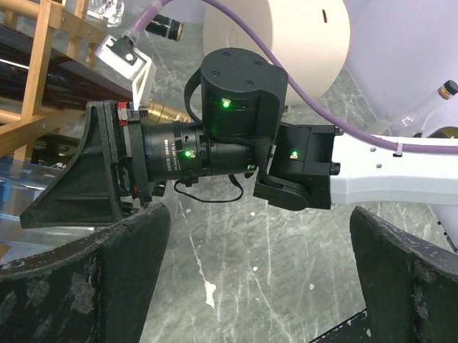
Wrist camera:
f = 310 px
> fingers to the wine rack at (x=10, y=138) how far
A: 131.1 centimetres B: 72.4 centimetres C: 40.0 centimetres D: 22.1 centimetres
D: 22.1 centimetres
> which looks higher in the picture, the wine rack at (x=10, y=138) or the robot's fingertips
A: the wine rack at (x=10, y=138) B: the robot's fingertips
A: the wine rack at (x=10, y=138)
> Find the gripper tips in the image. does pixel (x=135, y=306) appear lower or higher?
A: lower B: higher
A: lower
